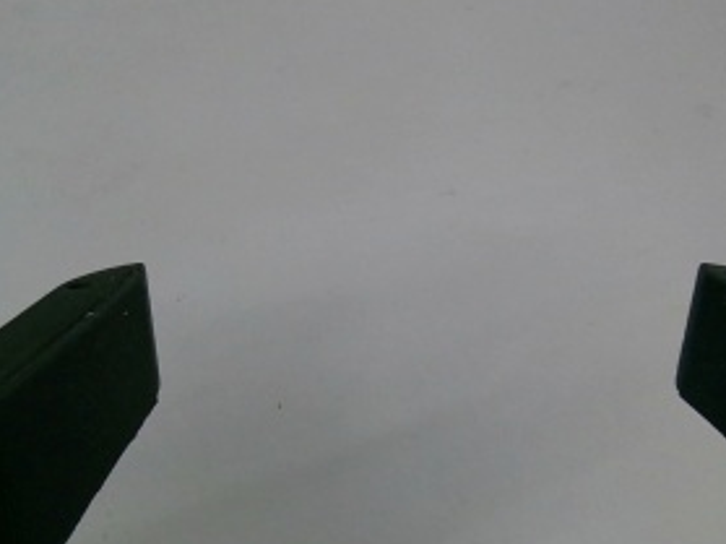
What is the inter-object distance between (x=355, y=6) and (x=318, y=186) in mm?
119

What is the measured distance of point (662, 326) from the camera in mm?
224

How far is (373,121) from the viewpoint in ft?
0.844

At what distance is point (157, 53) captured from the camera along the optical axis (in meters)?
0.257

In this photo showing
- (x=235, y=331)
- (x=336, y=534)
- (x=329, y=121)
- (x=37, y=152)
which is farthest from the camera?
(x=329, y=121)

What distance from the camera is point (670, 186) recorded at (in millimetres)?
266

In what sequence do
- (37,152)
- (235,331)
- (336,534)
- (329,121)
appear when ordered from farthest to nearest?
(329,121) → (37,152) → (235,331) → (336,534)

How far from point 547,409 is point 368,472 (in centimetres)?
6.9

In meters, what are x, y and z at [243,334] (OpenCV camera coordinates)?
(-0.041, 0.021, 0.195)

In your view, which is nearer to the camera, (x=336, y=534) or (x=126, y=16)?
(x=336, y=534)

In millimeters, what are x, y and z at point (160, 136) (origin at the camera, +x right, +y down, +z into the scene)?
(-83, -55, 234)

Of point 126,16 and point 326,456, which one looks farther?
point 126,16

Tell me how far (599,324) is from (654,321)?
25 mm

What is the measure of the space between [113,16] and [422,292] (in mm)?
193

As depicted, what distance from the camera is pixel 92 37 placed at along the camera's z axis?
0.842ft

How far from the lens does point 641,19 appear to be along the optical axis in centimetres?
33.4

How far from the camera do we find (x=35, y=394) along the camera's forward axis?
0.220ft

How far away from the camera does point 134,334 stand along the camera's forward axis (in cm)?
8.7

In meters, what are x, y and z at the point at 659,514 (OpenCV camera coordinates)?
(0.100, 0.081, 0.184)

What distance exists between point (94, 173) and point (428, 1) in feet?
0.643

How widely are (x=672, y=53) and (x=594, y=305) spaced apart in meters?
0.192

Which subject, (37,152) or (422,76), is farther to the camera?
(422,76)

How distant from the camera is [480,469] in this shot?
0.601ft
